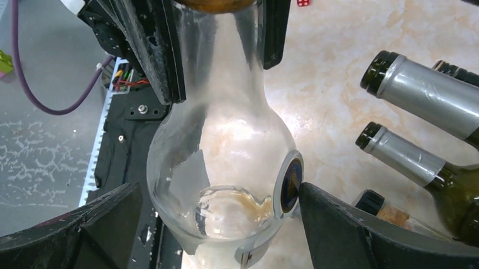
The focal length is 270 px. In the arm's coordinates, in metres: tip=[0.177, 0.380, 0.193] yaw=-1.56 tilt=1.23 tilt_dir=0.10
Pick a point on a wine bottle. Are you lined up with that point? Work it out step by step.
Wine bottle: at (455, 185)
Going straight down, the gripper lands at: (218, 190)
Error right in the picture ≈ 0.169 m
Error up in the picture ≈ 0.019 m
Picture right, in the arm's axes = (cos(yaw), sin(yaw)) = (cos(-1.56), sin(-1.56)) = (0.011, -1.000)
Picture up, in the arm's axes = (-sin(yaw), cos(yaw)) = (1.000, 0.011)
Move = error right × picture right + error up × picture up = 0.169 × (0.011, -1.000) + 0.019 × (1.000, 0.011) = (0.021, -0.169) m
New position = tip + move = (0.177, 0.380) + (0.021, -0.169) = (0.198, 0.211) m
Distance to move = √(0.021² + (-0.169)²) = 0.170 m
Lined up (within 0.02 m)? 0.170 ≥ 0.02, so no
